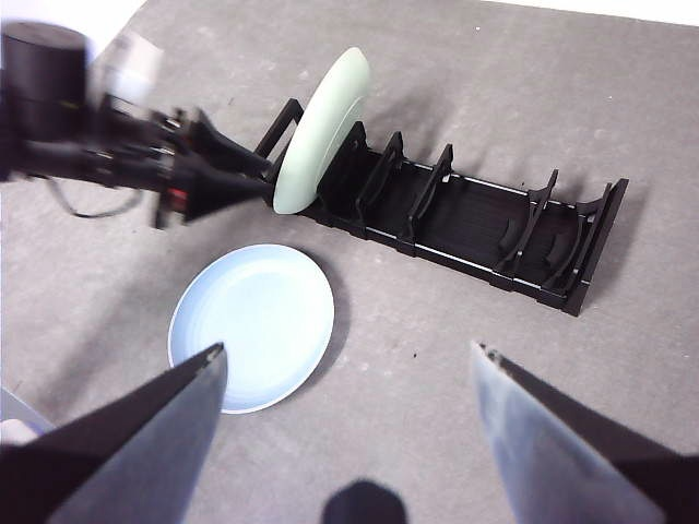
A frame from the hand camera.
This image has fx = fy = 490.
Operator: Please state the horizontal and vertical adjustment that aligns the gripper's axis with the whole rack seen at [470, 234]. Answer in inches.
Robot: right 5.1 and down 4.0
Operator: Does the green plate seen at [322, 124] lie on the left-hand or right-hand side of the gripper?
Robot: left
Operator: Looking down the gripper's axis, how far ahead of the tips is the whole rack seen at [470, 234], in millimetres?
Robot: 417
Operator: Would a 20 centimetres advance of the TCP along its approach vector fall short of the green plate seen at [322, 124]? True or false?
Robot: True.
